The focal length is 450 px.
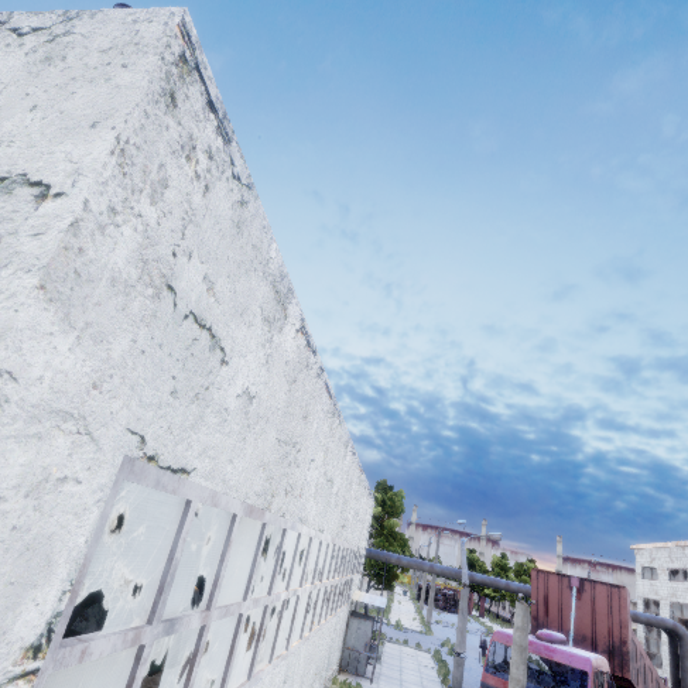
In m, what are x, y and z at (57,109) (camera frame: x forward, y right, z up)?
(2.77, -1.77, 1.43)

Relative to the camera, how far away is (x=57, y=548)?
2.50m

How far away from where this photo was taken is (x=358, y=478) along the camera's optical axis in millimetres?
16618

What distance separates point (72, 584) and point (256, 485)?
3.12m

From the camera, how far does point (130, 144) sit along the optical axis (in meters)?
2.71

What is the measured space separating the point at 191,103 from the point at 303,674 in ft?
41.4

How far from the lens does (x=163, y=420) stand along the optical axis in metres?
3.41

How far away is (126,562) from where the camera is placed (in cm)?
1406

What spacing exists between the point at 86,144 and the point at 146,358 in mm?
1353

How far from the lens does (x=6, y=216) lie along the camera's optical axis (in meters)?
2.41

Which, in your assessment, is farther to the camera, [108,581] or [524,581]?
[524,581]

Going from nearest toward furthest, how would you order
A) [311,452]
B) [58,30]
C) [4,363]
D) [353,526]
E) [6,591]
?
[4,363] < [6,591] < [58,30] < [311,452] < [353,526]

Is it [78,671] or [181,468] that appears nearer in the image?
[181,468]

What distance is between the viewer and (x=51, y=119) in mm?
2731

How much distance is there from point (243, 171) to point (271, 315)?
1.76 meters

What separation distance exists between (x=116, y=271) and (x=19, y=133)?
1015 mm

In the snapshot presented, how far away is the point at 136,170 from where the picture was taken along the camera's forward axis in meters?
2.79

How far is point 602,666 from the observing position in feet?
42.3

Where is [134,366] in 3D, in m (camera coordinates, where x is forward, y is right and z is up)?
(3.00, -1.42, -0.16)

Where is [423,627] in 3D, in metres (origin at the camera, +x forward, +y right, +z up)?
(40.19, 7.05, -25.73)

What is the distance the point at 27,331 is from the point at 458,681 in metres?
26.2

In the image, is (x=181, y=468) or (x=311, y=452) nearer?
(x=181, y=468)

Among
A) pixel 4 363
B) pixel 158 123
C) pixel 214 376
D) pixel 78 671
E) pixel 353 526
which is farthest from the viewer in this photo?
pixel 353 526
